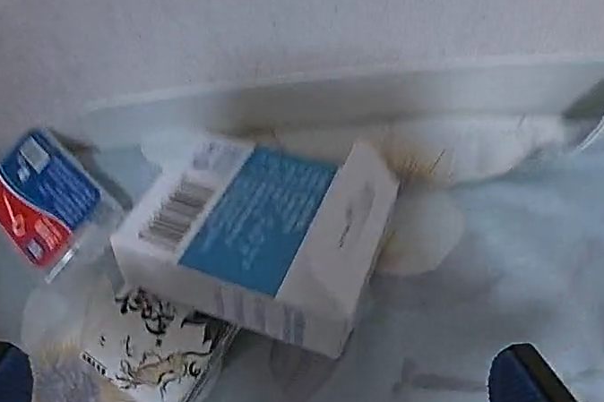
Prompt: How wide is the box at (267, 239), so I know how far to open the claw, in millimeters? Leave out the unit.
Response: 81

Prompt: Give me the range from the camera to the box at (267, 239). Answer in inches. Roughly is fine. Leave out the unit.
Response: 7

